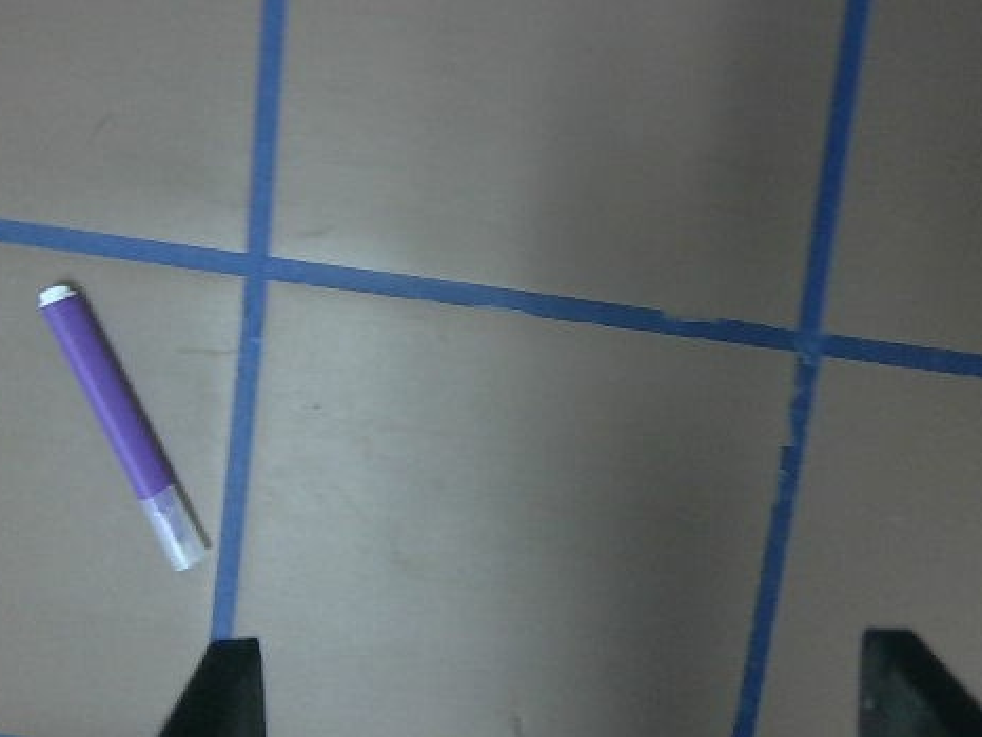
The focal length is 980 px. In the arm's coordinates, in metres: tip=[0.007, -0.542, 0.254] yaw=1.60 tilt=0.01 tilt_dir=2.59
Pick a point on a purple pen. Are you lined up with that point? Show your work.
Purple pen: at (68, 316)
Spot straight below the gripper: (509, 373)
Error right in the picture ≈ -0.187 m
Error up in the picture ≈ 0.029 m
Picture right, in the arm's axes = (cos(yaw), sin(yaw)) = (cos(1.60), sin(1.60)) = (-0.029, 1.000)
Picture up, in the arm's axes = (-sin(yaw), cos(yaw)) = (-1.000, -0.029)
Move = error right * picture right + error up * picture up = -0.187 * (-0.029, 1.000) + 0.029 * (-1.000, -0.029) = (-0.024, -0.188) m
New position = tip + move = (0.007, -0.542) + (-0.024, -0.188) = (-0.017, -0.730) m
Distance to move = sqrt((-0.024)^2 + (-0.188)^2) = 0.190 m
Lined up (within 0.02 m)? 0.190 >= 0.02, so no
